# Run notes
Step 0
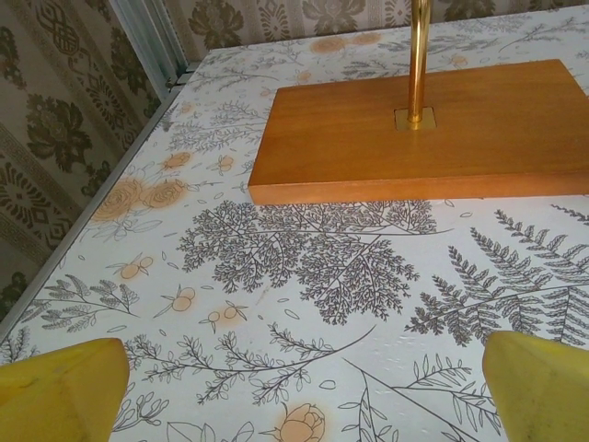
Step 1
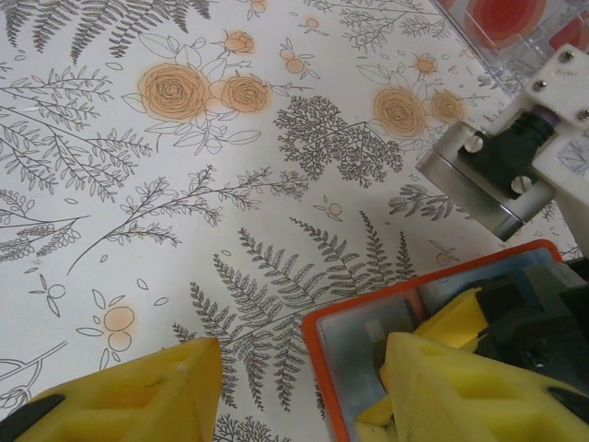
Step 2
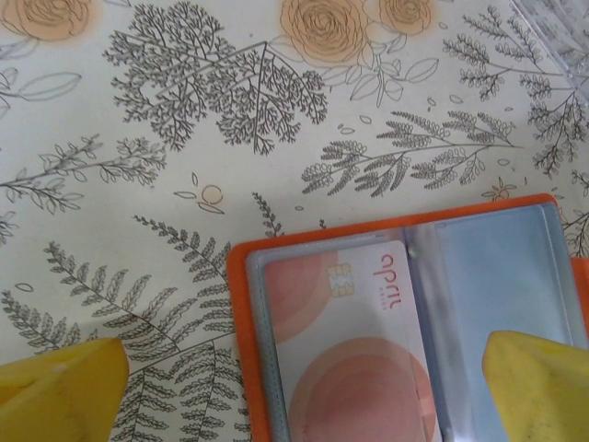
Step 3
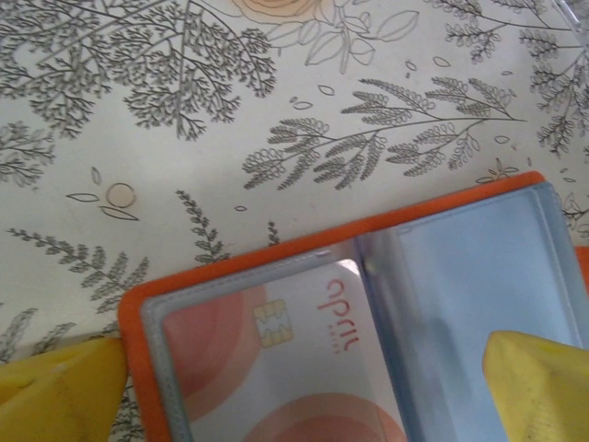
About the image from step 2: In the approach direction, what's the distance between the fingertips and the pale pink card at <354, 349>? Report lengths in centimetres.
3.0 cm.
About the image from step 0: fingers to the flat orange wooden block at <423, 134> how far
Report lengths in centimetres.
18.1 cm away.
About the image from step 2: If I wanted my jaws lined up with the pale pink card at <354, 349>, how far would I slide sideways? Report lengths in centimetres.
For the pale pink card at <354, 349>: 1.9 cm to the right.
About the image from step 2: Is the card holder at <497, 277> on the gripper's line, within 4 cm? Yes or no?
no
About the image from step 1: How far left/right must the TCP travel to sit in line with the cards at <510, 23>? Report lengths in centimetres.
For the cards at <510, 23>: 15.9 cm to the right.
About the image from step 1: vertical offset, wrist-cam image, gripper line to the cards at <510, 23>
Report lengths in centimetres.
About 9.0 cm up.
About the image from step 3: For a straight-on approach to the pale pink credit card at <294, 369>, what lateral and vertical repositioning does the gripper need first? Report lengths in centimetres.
The move is 0.3 cm to the left and 1.3 cm down.
